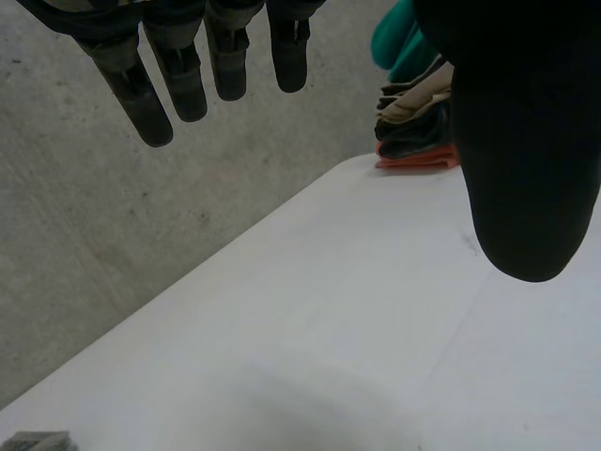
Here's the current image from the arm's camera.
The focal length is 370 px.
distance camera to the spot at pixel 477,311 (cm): 29.4
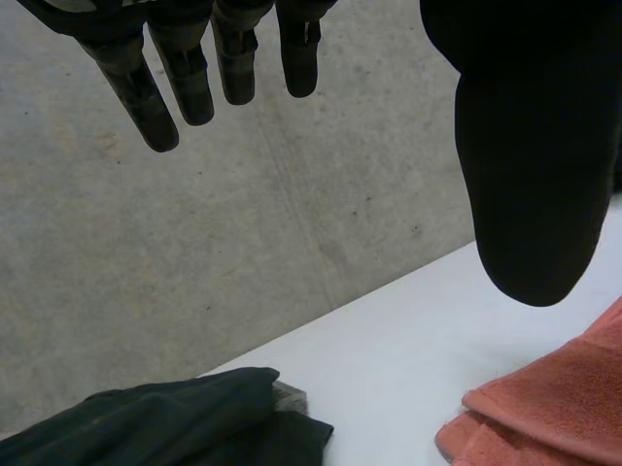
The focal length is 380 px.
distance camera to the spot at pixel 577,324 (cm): 38.7
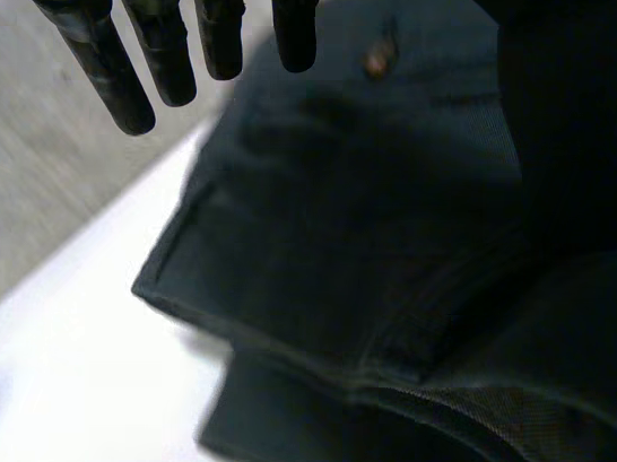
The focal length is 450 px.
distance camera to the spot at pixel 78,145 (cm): 56.1
